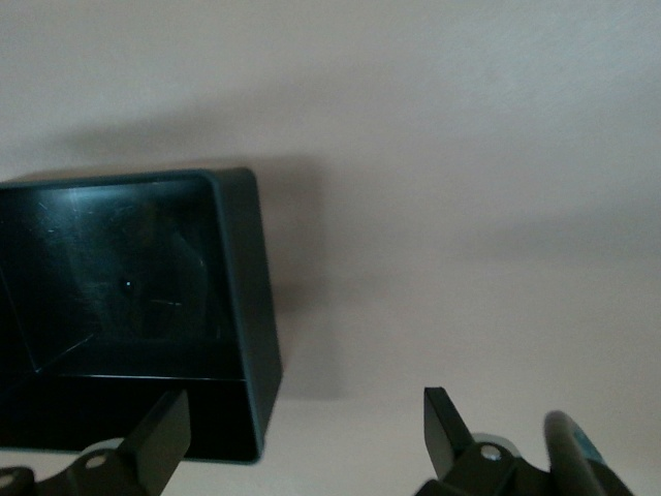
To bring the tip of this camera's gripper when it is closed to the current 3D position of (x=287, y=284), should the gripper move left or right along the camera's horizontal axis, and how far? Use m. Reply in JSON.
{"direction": "left", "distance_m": 0.033}

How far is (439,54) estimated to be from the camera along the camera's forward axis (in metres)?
0.307

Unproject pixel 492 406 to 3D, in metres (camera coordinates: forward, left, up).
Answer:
(0.388, -0.155, -0.153)

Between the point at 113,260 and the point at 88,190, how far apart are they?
2.67 inches

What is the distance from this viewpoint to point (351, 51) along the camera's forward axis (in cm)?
31.6

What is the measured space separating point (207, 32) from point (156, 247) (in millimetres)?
190

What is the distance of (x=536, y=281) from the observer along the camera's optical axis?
0.347 meters

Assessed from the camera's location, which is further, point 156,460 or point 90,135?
point 90,135

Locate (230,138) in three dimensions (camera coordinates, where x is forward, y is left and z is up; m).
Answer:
(0.349, 0.090, 0.097)

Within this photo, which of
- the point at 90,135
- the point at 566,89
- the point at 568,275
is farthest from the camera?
the point at 90,135

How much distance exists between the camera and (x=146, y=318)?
39.0cm

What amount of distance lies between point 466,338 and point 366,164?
18.5cm

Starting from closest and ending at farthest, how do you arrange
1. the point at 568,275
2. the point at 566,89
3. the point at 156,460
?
1. the point at 156,460
2. the point at 566,89
3. the point at 568,275

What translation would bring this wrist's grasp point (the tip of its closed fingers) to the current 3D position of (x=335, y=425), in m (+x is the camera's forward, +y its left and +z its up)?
(0.261, -0.013, -0.128)

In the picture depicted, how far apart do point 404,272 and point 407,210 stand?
5.7 centimetres

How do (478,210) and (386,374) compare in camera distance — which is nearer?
(478,210)

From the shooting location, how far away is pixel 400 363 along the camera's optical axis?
0.391 m

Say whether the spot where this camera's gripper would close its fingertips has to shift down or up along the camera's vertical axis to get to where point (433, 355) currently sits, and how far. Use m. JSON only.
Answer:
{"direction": "down", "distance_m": 0.042}

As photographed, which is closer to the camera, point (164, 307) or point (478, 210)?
point (478, 210)

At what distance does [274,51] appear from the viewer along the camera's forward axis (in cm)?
32.5

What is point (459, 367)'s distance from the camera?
38.2cm

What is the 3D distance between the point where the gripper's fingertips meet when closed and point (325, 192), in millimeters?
219

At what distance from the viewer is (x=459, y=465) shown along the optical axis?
0.100 m

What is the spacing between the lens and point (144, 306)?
386 mm

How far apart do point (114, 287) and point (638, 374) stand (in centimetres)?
49.4

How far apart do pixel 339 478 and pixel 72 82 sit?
47.8 cm

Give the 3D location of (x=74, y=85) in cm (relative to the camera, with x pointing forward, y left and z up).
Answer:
(35.0, 22.9, 14.6)
